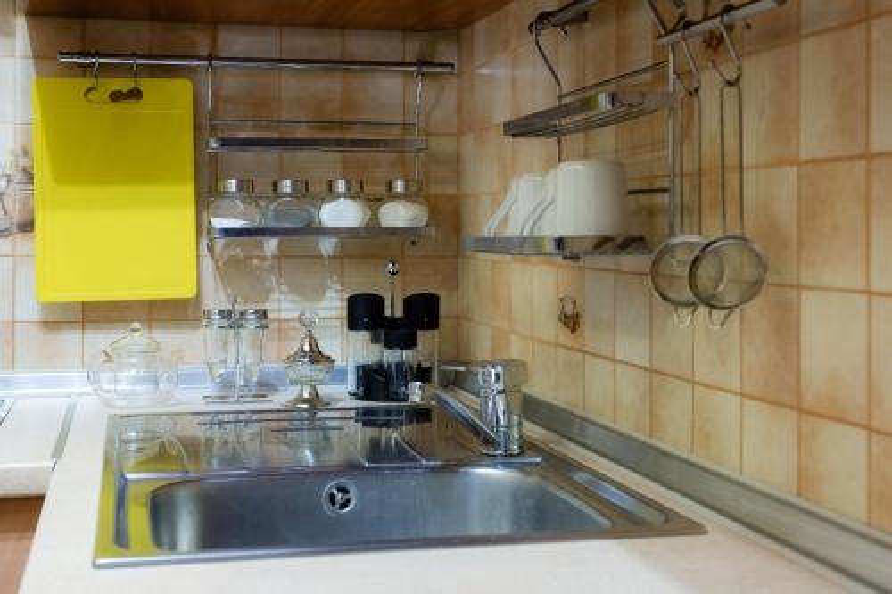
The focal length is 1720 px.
**Question:** what is distance of the glass jar with lid located at (291, 206) to the camera
Report lengths in m. A rough figure will do. Number only.
**Answer:** 2.3

**Question:** Estimate the camera's range to the small glass bottle located at (363, 339). Report lengths in m. A rough figure will do. Number only.
**Answer:** 2.3

**Question:** Can you tell how far the glass pitcher is from the camera (m)? A rough figure will do. Number only.
**Answer:** 2.3

**Question:** Out of the kitchen utensil located at (728, 254) and the sink basin located at (341, 486), which one is the farther away?
**Answer:** sink basin

**Question:** Is it the point at (100, 41) or the white cup located at (582, 200) that's closer to the camera?
**Answer:** white cup located at (582, 200)

**Question:** How far from the camera would you say the point at (343, 95) is (m)? A rough figure will do. Number only.
**Answer:** 2.4

**Question:** Guess how far the point at (771, 498) is from the lens. Report lengths in m. A rough figure will do. Number only.
**Answer:** 1.6

